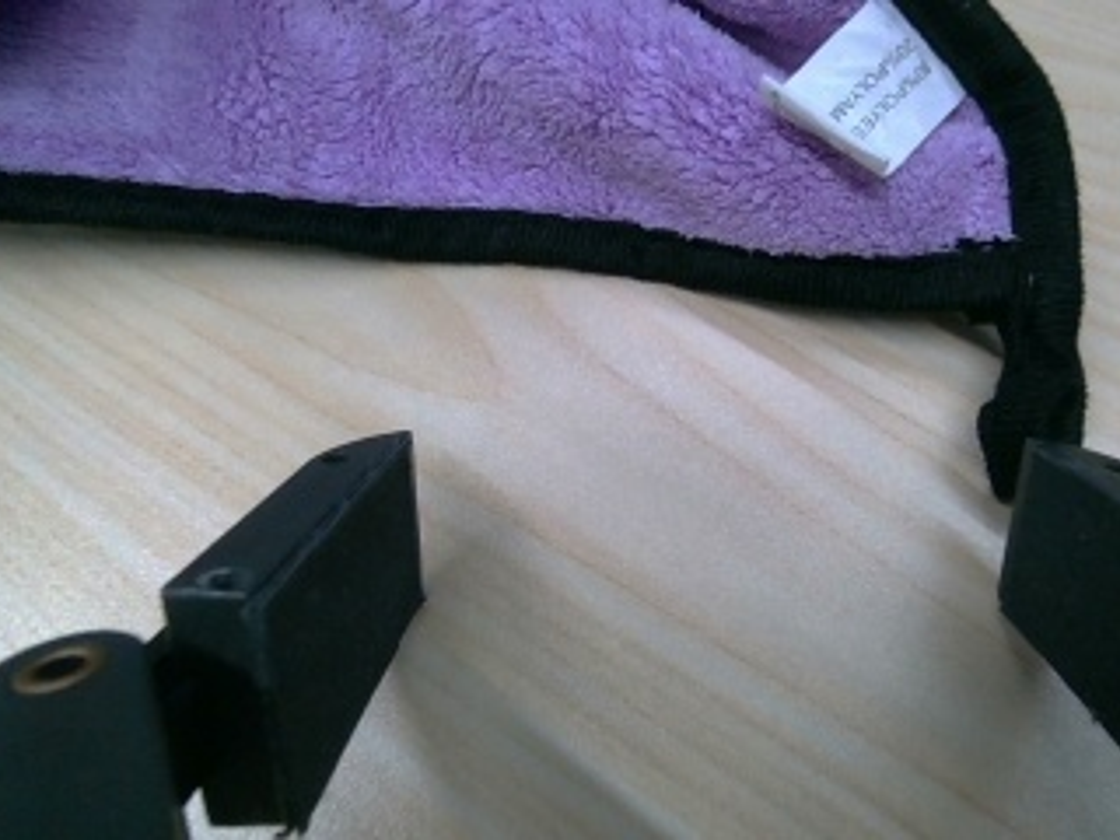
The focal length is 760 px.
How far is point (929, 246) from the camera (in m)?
0.099
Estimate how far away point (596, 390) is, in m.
0.117
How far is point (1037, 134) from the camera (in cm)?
9.4
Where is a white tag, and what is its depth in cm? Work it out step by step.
Position in the image: (869, 96)
Edges: (822, 45), (919, 142)
Apparent size = √((919 − 822)² + (142 − 45)²) = 137 px
Actual size ≈ 1.7 cm
Depth = focal length × actual size / apparent size = 760 × 1.7 / 137 = 9.4 cm
